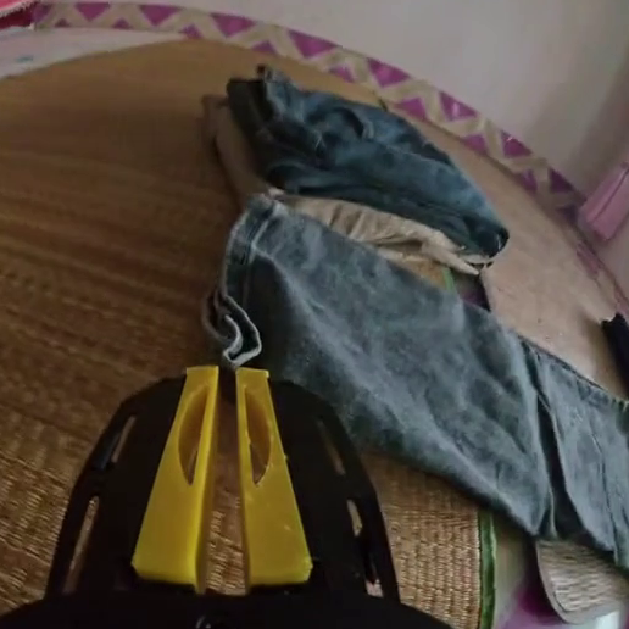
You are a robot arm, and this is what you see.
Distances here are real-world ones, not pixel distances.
Please determine how far apart the spot at (333, 145) and the spot at (146, 83) are. roughly 64.1 centimetres
Please determine how far apart the spot at (82, 121) and the spot at (155, 346) are. roughly 50.8 centimetres
Please determine how far apart the spot at (54, 354) and the spot at (31, 539) are. roughly 13.3 centimetres
Camera-to-spot at (54, 354) range? Approximately 20.0 centimetres.
Can you tell how far the spot at (155, 346) is from the camera? 24.0 centimetres or so.
Is the spot at (517, 255) nearer to the point the photo was taken from than the spot at (333, 145)? Reply YES or NO. NO
Is it the case that the spot at (146, 83) lies farther from the camera than the spot at (31, 539)? Reply YES or NO. YES
what is distance of the spot at (82, 121) to the camera Roughly 46.2 centimetres from the viewpoint.
